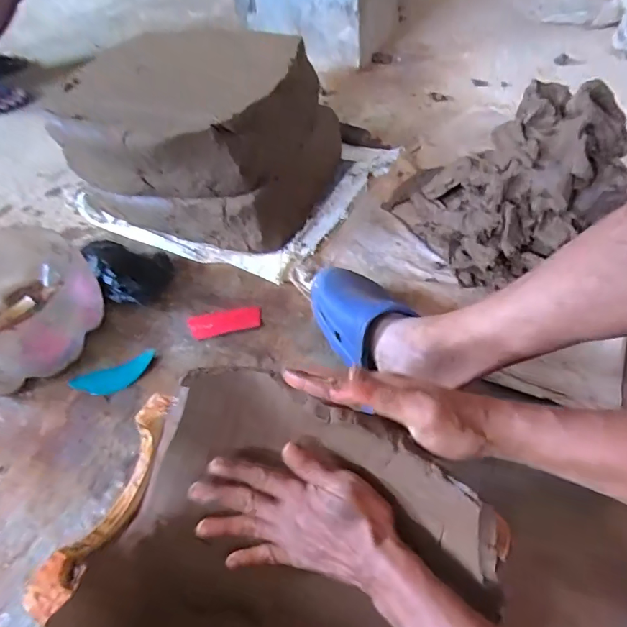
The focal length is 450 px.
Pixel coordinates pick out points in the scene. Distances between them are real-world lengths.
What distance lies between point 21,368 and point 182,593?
1.171 ft

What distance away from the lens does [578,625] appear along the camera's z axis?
42.4cm

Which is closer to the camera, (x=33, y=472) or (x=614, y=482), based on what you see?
(x=614, y=482)

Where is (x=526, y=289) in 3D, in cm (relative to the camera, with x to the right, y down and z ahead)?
(20.4, -2.3, 43.1)

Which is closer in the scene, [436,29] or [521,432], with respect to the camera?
[521,432]

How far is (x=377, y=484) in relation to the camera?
406mm

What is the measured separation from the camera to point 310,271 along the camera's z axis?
718 mm

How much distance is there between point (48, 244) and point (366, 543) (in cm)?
63.1

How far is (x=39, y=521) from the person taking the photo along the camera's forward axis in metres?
0.528

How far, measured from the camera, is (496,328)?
449 millimetres

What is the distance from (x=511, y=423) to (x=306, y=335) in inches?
14.53

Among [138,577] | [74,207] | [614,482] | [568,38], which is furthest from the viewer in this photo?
[568,38]

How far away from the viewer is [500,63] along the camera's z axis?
3.919ft

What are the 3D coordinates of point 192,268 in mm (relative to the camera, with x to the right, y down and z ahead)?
(-209, -78, 778)

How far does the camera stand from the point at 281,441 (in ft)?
1.406

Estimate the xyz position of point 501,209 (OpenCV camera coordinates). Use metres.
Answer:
(0.253, -0.140, 0.607)

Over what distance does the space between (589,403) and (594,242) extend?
24.5 centimetres

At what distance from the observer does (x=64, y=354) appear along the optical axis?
0.609 m

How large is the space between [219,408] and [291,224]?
1.516 ft

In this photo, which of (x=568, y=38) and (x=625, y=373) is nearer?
(x=625, y=373)

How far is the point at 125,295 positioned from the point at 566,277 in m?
0.596

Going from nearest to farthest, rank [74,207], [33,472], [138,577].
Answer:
[138,577], [33,472], [74,207]

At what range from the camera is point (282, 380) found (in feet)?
1.286
